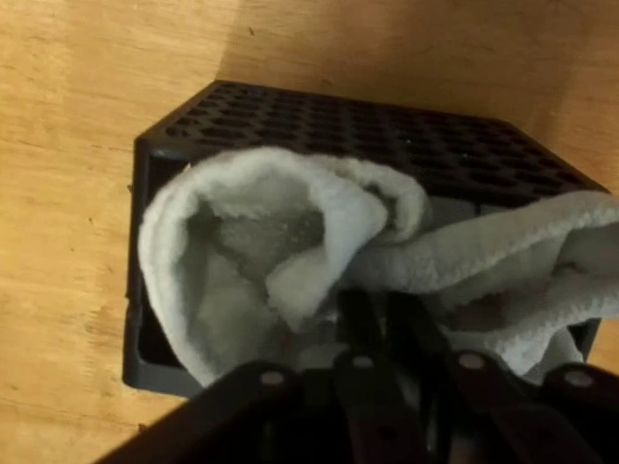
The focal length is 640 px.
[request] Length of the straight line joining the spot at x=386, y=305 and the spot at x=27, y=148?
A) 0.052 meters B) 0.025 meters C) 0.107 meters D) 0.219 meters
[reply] D
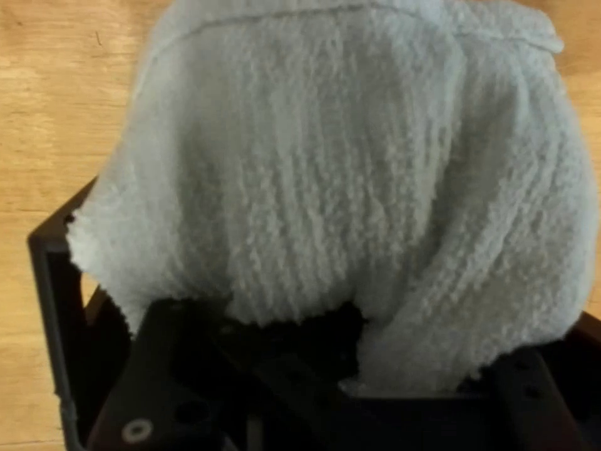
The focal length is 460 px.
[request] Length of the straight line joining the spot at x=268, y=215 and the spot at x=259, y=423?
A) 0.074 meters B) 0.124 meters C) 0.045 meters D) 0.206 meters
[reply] C
